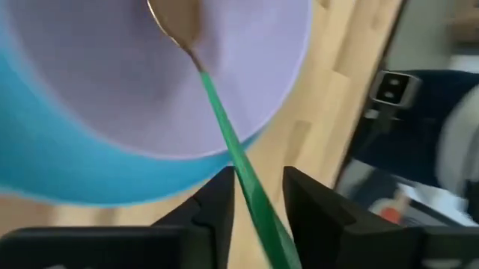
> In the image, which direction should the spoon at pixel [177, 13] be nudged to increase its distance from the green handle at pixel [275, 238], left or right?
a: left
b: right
a
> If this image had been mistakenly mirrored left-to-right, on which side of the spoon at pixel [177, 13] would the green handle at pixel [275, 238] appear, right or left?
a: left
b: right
a
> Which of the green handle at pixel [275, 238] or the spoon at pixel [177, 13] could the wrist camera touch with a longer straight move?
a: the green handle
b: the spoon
b
